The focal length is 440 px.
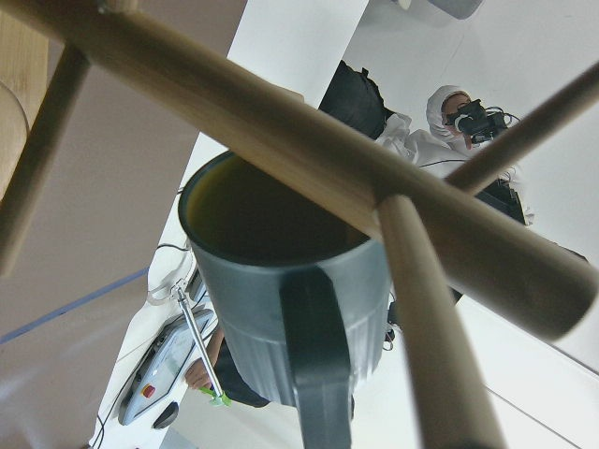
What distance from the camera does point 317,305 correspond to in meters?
0.131

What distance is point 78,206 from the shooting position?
37.4 centimetres

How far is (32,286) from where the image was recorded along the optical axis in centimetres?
38.0

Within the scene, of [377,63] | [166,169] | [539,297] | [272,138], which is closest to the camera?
[539,297]

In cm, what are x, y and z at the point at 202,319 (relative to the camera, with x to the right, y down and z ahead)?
(-26.2, 24.9, 117.5)

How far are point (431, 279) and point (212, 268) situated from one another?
0.082m

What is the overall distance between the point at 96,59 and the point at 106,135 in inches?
9.06

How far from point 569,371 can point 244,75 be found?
2631 mm

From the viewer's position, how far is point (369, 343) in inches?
6.62

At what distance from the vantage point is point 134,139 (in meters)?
0.391

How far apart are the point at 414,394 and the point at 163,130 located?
0.403 metres

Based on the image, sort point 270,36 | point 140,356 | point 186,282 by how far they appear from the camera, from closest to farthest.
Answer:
1. point 270,36
2. point 186,282
3. point 140,356

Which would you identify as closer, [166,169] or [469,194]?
[469,194]

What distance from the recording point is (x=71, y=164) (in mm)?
341

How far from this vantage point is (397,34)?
2169 mm

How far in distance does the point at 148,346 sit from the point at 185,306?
5.92 inches

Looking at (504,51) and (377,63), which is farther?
(377,63)

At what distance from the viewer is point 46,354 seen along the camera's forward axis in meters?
0.456

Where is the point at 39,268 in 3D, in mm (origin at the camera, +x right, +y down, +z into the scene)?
(-225, 36, 376)

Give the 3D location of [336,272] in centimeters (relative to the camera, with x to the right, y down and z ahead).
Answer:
(1.1, 1.4, 13.6)

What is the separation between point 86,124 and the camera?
0.333 m

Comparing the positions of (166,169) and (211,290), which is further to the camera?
(166,169)

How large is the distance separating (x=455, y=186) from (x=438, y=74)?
2.240m
